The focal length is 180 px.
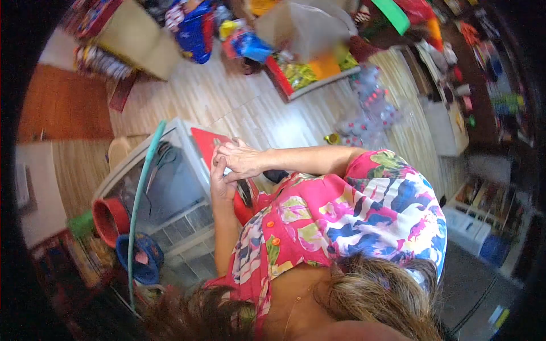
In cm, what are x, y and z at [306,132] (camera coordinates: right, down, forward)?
(17.6, -27.0, 126.0)

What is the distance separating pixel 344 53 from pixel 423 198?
1.201m

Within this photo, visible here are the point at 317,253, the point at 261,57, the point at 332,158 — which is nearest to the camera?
the point at 317,253

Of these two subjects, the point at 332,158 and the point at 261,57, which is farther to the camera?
the point at 261,57

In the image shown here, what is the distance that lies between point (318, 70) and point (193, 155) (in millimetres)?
963

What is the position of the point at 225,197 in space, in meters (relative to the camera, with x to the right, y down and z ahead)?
(-0.135, 0.066, 0.394)

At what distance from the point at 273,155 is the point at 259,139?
3.015 ft

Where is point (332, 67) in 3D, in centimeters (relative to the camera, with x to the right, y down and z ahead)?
(33.7, -69.2, 99.9)

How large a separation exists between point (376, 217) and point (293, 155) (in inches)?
9.29

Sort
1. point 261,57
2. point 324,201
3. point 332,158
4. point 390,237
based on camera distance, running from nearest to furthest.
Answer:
point 390,237 < point 324,201 < point 332,158 < point 261,57

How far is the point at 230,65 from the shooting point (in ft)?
3.714

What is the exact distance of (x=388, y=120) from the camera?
1117 mm

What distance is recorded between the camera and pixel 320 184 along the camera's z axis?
294 millimetres

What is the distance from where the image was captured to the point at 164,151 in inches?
18.55

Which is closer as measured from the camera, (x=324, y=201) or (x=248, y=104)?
(x=324, y=201)

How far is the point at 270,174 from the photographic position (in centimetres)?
116.1

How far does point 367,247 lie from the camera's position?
154mm

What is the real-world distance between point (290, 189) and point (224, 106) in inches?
43.68

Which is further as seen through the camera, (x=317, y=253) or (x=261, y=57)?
(x=261, y=57)

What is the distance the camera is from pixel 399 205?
15.3 centimetres

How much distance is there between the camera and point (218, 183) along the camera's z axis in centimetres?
38.6

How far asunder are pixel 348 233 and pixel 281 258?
9.6cm

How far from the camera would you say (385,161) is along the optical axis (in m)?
0.215
